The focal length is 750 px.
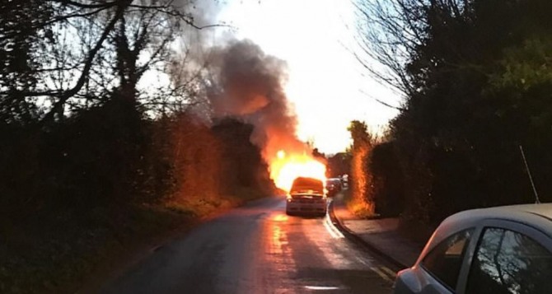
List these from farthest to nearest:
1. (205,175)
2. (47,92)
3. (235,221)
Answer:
(205,175) → (235,221) → (47,92)

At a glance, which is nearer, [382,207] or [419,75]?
[419,75]

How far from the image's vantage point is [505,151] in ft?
43.9

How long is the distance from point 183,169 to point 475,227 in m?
31.0

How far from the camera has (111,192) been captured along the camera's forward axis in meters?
21.3

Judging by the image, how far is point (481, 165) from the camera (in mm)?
14477

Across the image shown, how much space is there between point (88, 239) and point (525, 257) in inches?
532

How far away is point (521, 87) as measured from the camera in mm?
10602

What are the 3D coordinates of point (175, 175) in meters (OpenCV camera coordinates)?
(-4.31, 1.23, 31.97)

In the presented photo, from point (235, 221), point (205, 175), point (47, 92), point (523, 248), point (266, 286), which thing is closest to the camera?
point (523, 248)

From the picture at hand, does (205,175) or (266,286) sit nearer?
(266,286)

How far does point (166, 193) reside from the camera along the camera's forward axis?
29.5 meters

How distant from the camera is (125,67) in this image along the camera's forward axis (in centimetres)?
1845

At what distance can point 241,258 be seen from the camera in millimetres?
15734

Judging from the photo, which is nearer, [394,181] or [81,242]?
[81,242]

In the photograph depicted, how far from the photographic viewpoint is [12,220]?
1334cm

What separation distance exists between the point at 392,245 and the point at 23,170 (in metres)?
9.34

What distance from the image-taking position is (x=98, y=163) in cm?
1994

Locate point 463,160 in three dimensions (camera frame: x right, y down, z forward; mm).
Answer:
(4008, 282, 16016)

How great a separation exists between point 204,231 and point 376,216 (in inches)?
316

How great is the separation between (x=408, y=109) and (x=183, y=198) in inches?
800

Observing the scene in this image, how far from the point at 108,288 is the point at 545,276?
9.42m

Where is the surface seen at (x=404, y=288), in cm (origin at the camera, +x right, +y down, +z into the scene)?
(85, 93, 491)
